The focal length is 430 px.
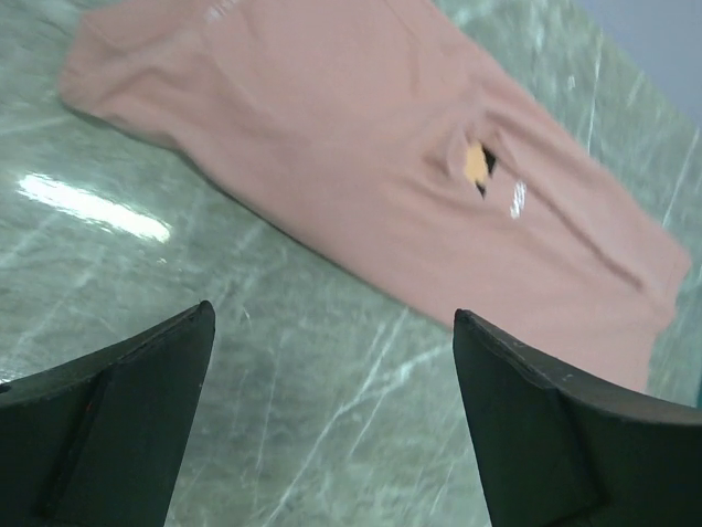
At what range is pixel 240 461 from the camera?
0.29 m

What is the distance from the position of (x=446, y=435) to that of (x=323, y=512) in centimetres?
12.5

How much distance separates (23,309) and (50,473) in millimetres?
217

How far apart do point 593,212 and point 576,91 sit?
136mm

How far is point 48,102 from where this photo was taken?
0.25 metres

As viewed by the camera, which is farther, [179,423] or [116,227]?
[116,227]

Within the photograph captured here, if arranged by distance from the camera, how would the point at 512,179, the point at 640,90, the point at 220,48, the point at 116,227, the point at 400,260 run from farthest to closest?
1. the point at 640,90
2. the point at 512,179
3. the point at 400,260
4. the point at 220,48
5. the point at 116,227

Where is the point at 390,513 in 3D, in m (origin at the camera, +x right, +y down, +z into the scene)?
(0.032, 0.206, 0.352)

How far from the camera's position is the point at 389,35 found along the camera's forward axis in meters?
0.35

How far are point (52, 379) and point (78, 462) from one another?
0.02 metres

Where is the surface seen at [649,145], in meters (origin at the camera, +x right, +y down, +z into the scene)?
(0.381, -0.151, 0.548)

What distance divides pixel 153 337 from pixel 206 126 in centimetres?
21.3

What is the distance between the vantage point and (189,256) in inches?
11.07

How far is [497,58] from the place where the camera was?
419 millimetres

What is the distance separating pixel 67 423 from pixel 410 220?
30.3 cm

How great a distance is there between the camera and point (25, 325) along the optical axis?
23.9cm

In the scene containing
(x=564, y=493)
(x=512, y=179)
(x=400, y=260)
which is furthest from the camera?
(x=512, y=179)

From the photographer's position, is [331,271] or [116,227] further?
[331,271]

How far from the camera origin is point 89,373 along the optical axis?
8.5 cm

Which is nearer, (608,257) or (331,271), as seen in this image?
(331,271)

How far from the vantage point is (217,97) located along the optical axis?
0.951 feet

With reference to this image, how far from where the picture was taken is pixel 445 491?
1.247 feet

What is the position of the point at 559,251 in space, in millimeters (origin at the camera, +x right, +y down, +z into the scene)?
(218, -13, 451)
